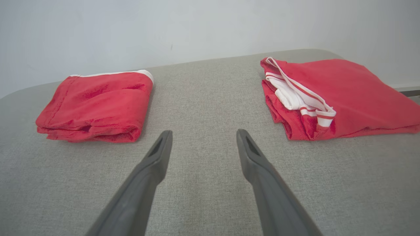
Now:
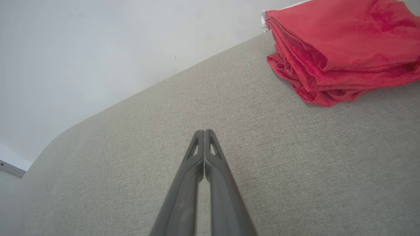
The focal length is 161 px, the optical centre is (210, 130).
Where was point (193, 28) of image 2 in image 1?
[197, 24]
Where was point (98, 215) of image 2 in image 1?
[56, 196]
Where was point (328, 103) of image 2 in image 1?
[305, 139]
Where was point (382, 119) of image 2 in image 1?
[343, 164]
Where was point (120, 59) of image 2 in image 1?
[112, 30]
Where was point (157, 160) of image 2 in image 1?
[136, 151]
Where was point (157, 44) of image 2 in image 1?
[157, 28]
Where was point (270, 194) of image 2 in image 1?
[241, 208]
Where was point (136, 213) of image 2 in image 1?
[102, 202]
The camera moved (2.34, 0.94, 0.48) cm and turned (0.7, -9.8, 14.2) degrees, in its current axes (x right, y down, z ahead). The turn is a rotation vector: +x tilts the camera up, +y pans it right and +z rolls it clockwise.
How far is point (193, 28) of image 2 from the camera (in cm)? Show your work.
Same point in image 1: (197, 24)
Lens distortion: small
Corrected for the turn = (197, 24) rotated by (-0.7, 9.8, -14.2) degrees = (199, 31)
Shift in x = 199 − 193 = 6 px, too small to triangulate
Estimated depth ≈ 52.4 cm
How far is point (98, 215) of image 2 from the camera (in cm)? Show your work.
Same point in image 1: (56, 196)
Lens distortion: too large to triangulate
Estimated depth ≈ 22.3 cm
